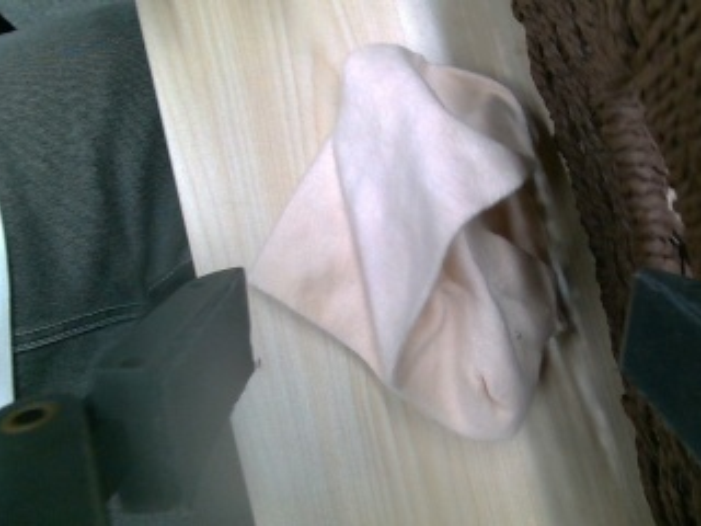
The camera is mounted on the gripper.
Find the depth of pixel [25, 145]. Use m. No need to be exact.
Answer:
0.29 metres
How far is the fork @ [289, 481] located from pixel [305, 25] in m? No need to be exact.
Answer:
No fork visible
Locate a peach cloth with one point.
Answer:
[423, 286]
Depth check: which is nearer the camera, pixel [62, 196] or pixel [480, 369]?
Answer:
Pixel [480, 369]
